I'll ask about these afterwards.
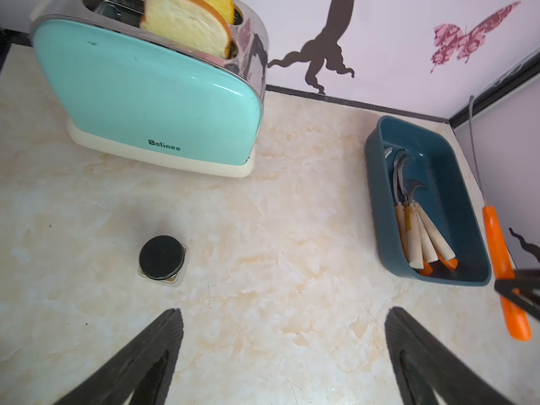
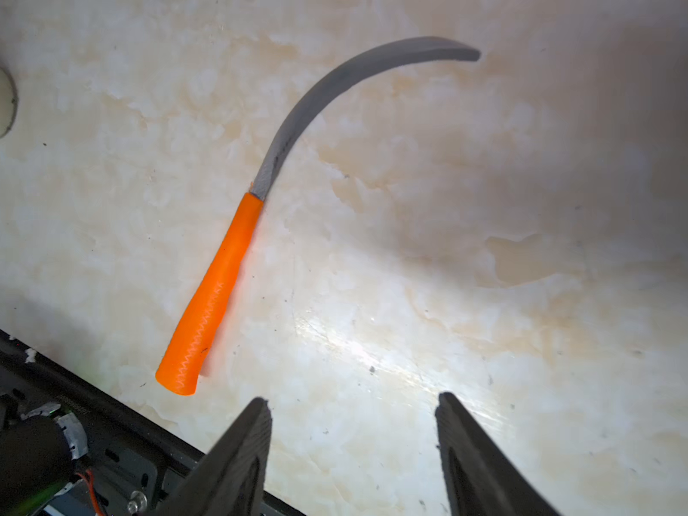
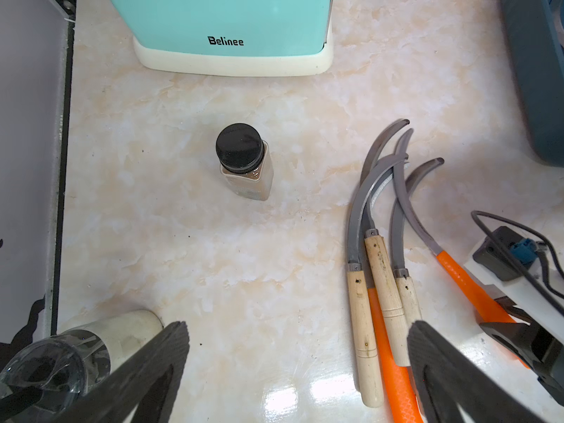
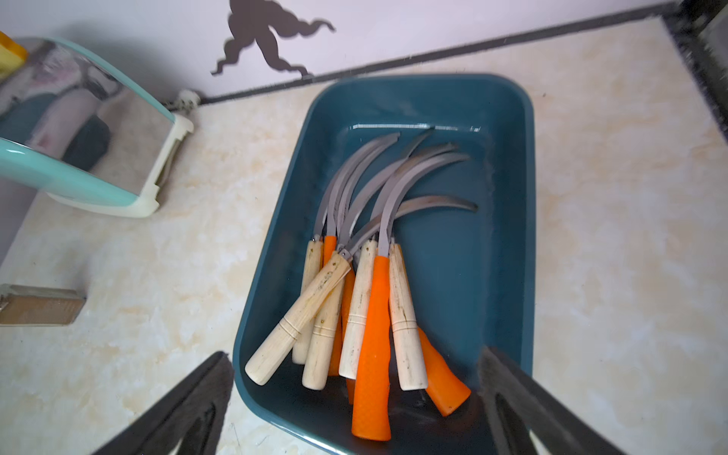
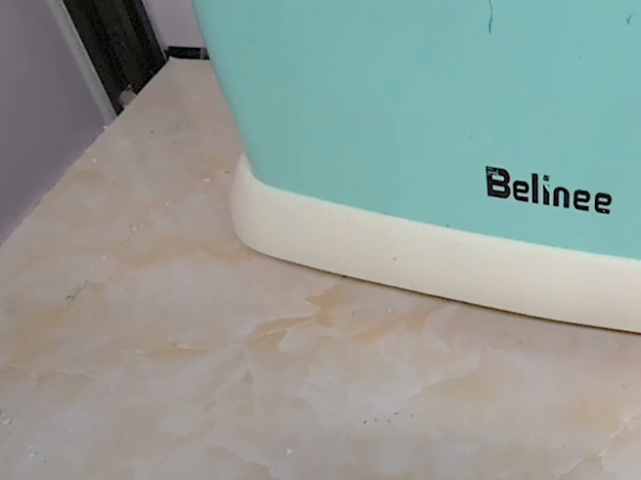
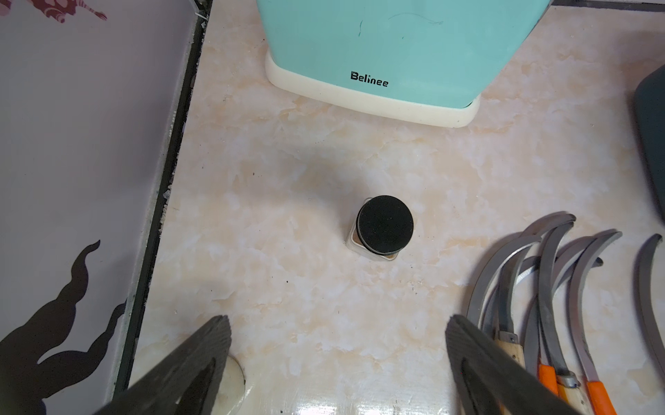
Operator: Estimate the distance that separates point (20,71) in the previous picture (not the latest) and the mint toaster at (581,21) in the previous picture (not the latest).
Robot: 344 millimeters
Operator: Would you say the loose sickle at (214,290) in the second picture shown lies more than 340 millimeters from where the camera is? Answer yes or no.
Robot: no
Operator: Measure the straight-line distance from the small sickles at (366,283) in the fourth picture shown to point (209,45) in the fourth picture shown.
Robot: 451 millimeters
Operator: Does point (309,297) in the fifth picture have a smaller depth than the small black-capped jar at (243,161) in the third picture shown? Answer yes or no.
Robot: no
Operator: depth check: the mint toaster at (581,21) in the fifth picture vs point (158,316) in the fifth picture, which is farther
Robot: point (158,316) in the fifth picture
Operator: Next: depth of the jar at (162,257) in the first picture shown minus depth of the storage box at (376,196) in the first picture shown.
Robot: -230 millimeters
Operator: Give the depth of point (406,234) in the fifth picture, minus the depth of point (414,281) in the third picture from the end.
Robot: -52 millimeters
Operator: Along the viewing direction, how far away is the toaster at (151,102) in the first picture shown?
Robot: 262 millimeters
